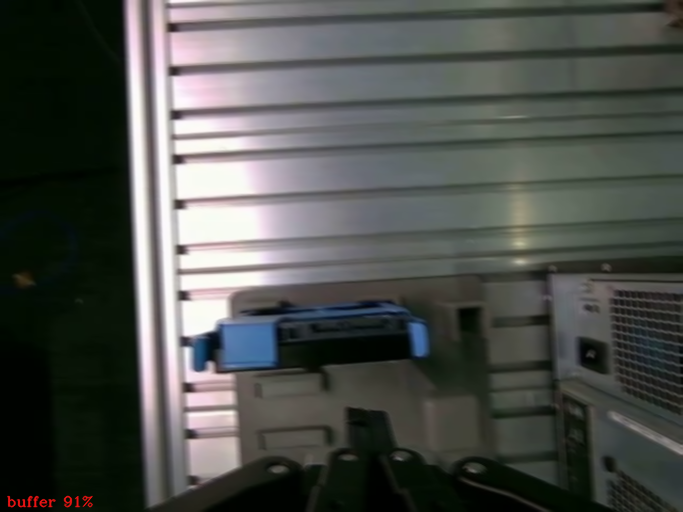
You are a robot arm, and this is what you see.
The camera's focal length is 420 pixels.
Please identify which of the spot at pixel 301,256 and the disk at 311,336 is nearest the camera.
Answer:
the disk at 311,336
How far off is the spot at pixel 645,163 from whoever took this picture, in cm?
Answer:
approximately 37.8cm
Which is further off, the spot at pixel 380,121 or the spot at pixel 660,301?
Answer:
the spot at pixel 380,121
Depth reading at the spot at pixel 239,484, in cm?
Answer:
approximately 9.7cm
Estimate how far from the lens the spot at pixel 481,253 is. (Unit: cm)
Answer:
approximately 37.2cm
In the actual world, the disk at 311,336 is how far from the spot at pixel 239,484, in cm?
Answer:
approximately 11.6cm
